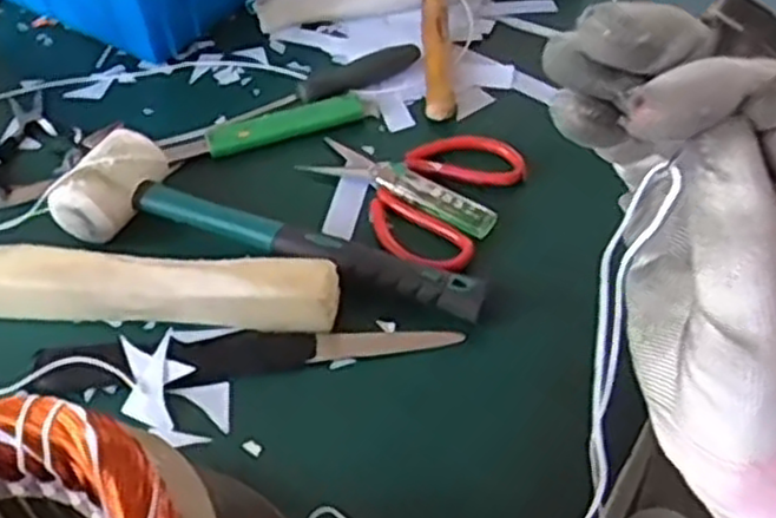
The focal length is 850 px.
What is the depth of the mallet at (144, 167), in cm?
54.6
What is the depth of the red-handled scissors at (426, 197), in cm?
60.2
